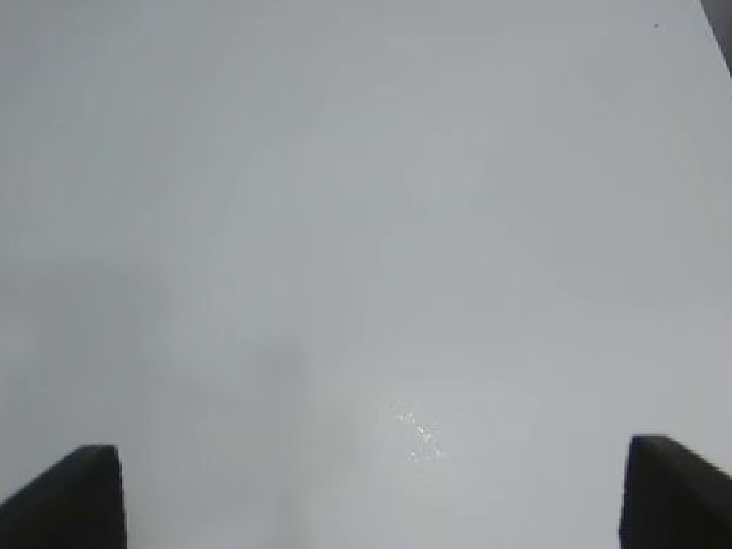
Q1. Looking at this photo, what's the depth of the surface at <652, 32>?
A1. 21.8 inches.

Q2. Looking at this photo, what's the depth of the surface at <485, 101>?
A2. 20.2 inches.

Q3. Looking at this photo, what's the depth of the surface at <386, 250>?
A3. 17.5 inches.

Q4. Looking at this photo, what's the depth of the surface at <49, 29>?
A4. 22.0 inches.

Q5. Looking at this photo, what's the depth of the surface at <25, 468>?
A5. 14.6 inches.

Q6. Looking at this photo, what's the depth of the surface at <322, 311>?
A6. 16.6 inches.

